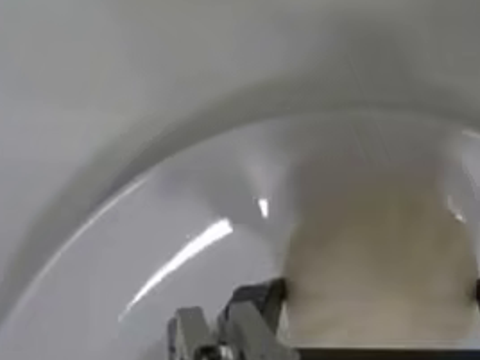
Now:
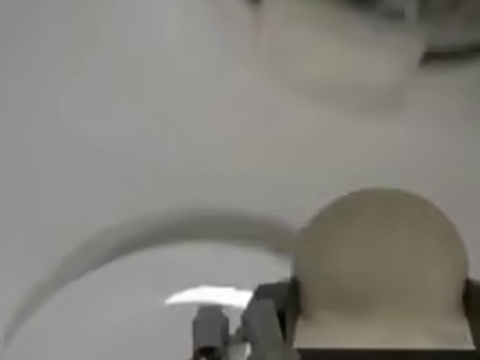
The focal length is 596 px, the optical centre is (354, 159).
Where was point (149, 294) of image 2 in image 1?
[186, 240]
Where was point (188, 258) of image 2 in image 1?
[226, 157]
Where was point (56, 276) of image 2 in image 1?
[28, 268]
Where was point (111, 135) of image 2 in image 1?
[22, 11]
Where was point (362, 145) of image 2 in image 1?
out of view
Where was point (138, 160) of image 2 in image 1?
[83, 36]
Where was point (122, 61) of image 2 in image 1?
out of view
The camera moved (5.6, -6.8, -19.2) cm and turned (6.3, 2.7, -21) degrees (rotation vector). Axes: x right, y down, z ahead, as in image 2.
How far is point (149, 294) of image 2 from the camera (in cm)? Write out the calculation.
In image 1: (186, 240)
Lens distortion: small
Corrected for the turn = (186, 240) rotated by (-6.3, -2.7, 21) degrees = (122, 235)
Shift in y = 235 - 294 = -59 px
Pixels from centre = 235 - 159 = 76 px
Depth = (focal length * move down - pixels from centre * move ahead) / shift = (596 * (-6.8) - 76 * (-19.2)) / (-59) = (-4052.8 - (-1459.2)) / (-59) = -2593.6 / (-59) = 44.0 cm
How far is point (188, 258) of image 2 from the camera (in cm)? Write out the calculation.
In image 1: (226, 157)
Lens distortion: small
Corrected for the turn = (226, 157) rotated by (-6.3, -2.7, 21) degrees = (194, 170)
Shift in y = 170 - 258 = -88 px
Pixels from centre = 170 - 159 = 11 px
Depth = (focal length * move down - pixels from centre * move ahead) / shift = (596 * (-6.8) - 11 * (-19.2)) / (-88) = (-4052.8 - (-211.2)) / (-88) = -3841.6 / (-88) = 43.7 cm
